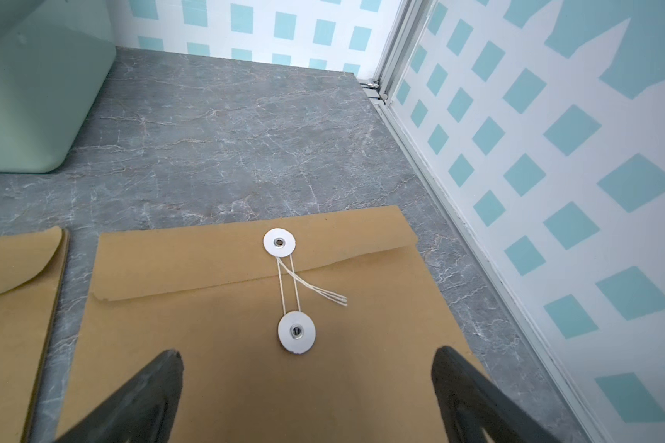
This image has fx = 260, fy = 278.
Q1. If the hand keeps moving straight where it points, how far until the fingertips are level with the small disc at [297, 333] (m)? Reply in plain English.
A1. For the fingertips to be even with the small disc at [297, 333], the arm must advance 0.058 metres.

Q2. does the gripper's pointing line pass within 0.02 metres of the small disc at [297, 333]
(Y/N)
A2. N

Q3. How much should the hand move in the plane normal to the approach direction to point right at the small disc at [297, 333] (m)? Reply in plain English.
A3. In the end effector's frame, pointing the fingers straight at the small disc at [297, 333] calls for a shift of 0.007 metres to the left and 0.046 metres down.

